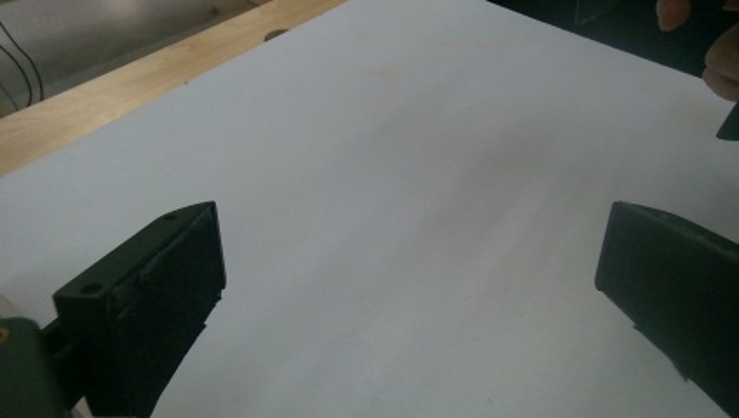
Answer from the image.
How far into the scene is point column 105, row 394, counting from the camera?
6.0 centimetres.
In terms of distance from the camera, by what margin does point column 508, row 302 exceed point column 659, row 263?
18.0 centimetres.
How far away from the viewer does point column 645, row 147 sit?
36.2 centimetres.
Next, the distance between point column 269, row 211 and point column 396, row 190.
10.1 centimetres.
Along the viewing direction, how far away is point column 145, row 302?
6.4 centimetres.
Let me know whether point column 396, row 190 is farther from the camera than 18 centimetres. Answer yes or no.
Yes.
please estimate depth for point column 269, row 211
28.6 centimetres.
